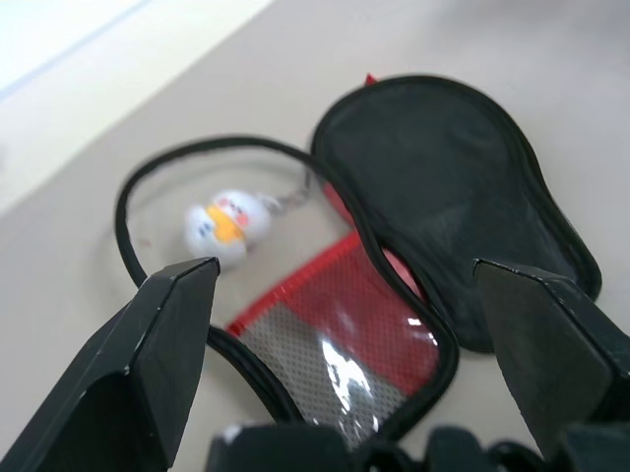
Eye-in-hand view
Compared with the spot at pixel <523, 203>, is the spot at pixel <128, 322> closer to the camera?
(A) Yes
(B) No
A

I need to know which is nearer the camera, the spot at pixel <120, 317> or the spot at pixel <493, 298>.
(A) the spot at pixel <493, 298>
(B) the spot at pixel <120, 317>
B

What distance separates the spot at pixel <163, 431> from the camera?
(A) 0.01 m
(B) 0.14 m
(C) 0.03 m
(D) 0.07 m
D

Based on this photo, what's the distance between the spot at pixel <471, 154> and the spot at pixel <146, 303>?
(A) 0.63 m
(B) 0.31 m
B

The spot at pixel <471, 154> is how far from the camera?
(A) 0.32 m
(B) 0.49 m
A

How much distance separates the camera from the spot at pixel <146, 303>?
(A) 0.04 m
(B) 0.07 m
B

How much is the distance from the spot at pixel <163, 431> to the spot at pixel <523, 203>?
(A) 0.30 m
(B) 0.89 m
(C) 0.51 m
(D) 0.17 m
A

